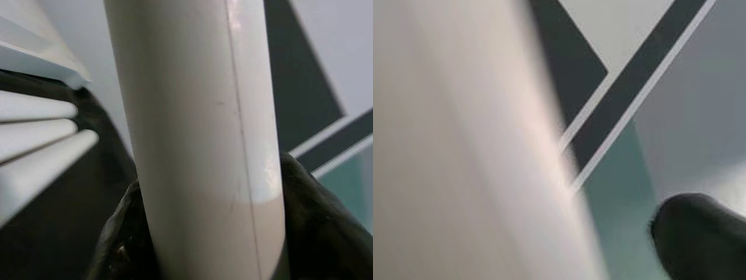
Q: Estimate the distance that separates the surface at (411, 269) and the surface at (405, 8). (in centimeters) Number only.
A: 4.4
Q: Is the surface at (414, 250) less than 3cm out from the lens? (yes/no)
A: no
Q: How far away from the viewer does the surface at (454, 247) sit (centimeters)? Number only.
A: 6.9
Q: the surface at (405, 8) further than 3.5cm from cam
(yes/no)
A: yes
